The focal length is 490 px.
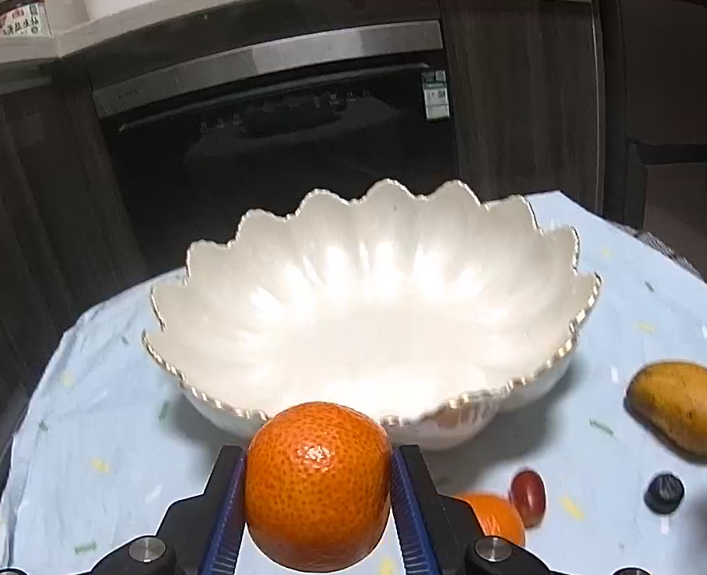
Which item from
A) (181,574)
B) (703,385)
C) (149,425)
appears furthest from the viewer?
(149,425)

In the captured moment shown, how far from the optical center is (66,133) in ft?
2.16

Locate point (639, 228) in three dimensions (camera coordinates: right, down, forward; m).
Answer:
(0.570, -0.130, 0.847)

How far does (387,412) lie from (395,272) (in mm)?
164

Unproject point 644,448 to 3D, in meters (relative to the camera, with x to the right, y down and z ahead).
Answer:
(0.162, 0.083, 0.223)

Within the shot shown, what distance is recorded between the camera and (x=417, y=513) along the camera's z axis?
83 millimetres

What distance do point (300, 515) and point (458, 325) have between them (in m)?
0.26

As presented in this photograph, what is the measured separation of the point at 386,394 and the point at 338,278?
0.15m

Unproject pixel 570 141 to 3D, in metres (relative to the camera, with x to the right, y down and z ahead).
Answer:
(0.428, -0.293, 0.864)

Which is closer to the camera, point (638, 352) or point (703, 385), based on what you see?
point (703, 385)

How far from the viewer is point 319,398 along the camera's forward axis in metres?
0.29

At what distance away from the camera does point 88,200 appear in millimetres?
714

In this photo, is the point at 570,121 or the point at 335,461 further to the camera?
the point at 570,121

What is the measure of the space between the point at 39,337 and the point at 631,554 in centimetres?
60.8

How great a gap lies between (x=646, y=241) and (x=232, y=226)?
65.3 cm

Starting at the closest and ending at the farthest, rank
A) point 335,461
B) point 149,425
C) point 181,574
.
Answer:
point 181,574, point 335,461, point 149,425

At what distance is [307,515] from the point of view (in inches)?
3.77

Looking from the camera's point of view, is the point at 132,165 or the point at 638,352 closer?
the point at 638,352

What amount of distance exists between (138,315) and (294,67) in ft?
1.64

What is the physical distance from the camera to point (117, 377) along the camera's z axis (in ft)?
1.10

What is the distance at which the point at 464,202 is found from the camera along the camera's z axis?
0.39 meters

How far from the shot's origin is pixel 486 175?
87.2 cm

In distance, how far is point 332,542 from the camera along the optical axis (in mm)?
96
